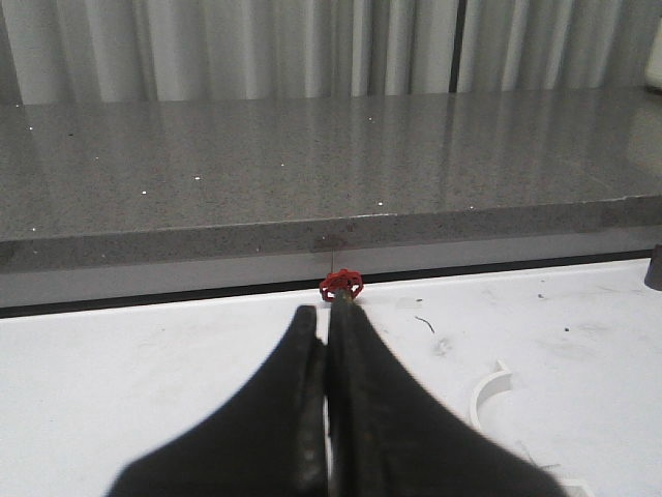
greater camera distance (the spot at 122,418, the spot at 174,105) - The spot at 174,105.
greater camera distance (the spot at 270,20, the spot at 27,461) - The spot at 270,20.
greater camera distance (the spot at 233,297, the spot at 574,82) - The spot at 574,82.
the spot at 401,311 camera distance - 23.2 inches.
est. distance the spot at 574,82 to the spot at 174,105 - 38.9 inches.
